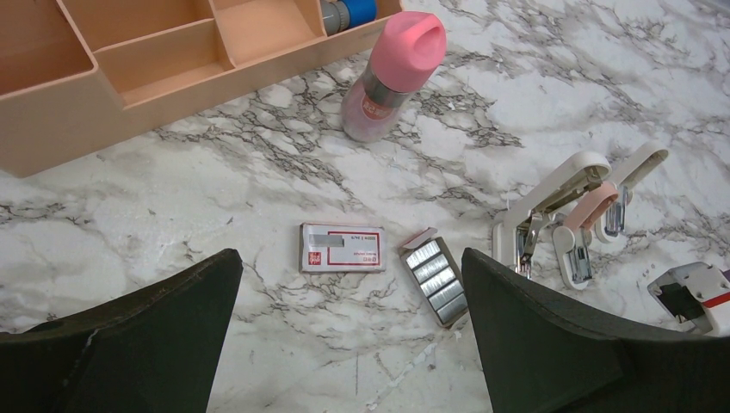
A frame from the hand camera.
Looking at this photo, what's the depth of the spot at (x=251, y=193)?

About 30.1 centimeters.

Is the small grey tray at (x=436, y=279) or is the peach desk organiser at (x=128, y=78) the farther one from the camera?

The small grey tray is further.

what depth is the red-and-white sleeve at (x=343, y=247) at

I'd say 29.8 centimeters.

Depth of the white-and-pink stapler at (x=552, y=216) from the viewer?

Depth: 32.5 centimeters.

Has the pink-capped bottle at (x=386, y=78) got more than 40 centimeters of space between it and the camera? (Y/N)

N

